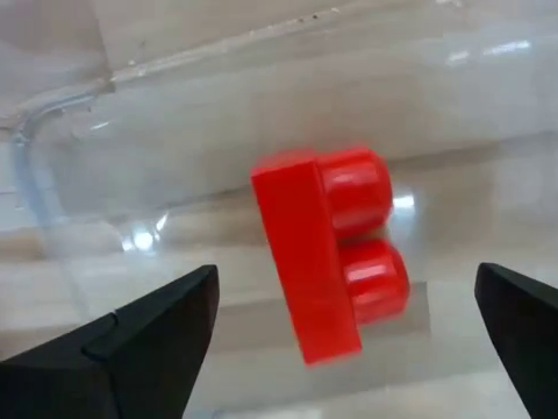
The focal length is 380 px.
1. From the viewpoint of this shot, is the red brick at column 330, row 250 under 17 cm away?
yes
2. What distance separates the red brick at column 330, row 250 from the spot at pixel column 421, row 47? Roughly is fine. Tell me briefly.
They're about 7 cm apart.
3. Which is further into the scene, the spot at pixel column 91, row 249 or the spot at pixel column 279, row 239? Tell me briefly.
The spot at pixel column 91, row 249, I'd say.
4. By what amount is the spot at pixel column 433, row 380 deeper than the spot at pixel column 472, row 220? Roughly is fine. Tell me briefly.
2 cm behind.
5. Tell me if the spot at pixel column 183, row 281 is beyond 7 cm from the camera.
yes
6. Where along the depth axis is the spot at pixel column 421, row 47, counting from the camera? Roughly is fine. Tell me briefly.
12 cm or so.
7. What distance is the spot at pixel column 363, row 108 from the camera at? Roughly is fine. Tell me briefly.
Maybe 13 cm.
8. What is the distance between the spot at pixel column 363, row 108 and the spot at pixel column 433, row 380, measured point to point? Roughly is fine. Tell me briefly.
It's about 12 cm.
